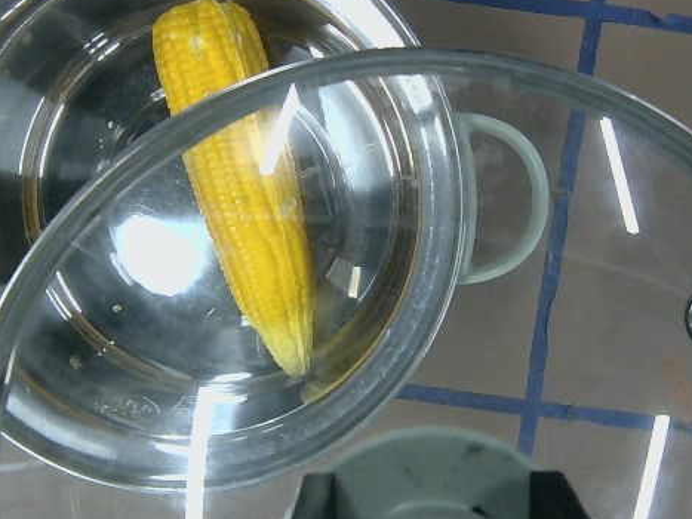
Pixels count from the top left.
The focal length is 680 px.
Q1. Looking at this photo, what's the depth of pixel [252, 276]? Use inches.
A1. Roughly 13.0 inches.

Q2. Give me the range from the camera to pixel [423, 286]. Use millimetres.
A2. It's roughly 291 millimetres from the lens.

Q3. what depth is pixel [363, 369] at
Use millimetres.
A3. About 296 millimetres from the camera.

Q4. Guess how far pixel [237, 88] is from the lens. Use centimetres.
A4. Roughly 19.3 centimetres.

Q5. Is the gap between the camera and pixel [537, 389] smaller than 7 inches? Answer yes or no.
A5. No.

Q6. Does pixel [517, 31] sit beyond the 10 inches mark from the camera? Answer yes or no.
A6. Yes.

